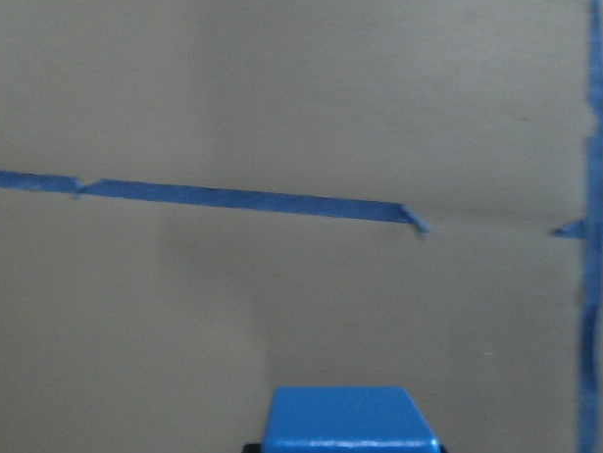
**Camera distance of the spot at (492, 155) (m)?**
0.223 m

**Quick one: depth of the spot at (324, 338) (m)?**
0.229 m

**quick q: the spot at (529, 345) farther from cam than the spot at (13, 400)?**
no

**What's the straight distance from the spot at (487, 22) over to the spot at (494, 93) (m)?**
0.038 m

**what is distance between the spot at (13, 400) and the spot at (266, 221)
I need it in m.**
0.173 m

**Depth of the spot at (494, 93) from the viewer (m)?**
0.225 m

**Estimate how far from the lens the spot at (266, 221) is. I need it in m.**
0.238 m

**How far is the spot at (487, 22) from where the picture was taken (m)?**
0.228 m

